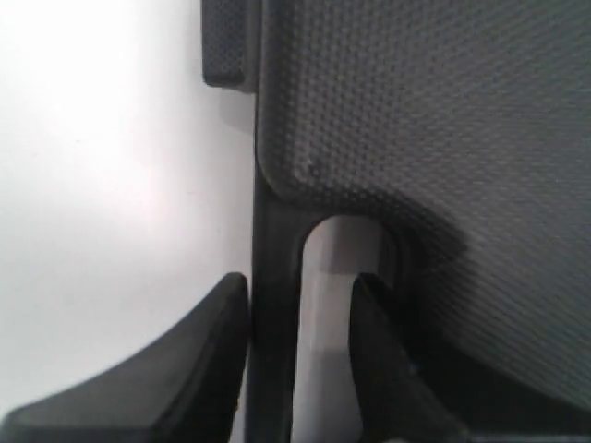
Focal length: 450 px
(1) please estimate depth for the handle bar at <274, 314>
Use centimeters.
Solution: 11.4 cm.
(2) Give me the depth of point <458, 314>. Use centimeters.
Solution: 9.6 cm.
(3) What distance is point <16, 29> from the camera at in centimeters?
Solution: 14.5 cm.
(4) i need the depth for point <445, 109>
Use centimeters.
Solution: 8.9 cm.
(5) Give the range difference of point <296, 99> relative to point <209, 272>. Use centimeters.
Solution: -7.1 cm.
